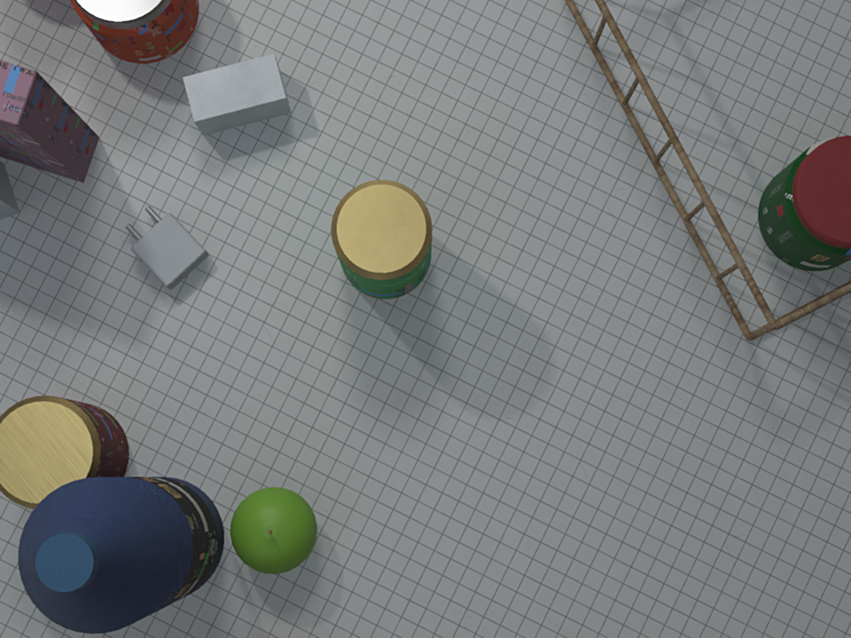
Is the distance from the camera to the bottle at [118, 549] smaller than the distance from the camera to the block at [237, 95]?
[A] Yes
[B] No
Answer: A
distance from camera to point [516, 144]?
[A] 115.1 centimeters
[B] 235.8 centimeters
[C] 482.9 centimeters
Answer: A
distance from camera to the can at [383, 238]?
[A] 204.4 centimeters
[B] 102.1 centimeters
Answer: B
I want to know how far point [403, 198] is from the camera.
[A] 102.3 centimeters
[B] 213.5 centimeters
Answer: A
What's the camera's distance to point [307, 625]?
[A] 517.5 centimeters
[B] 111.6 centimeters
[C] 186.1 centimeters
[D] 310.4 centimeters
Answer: B
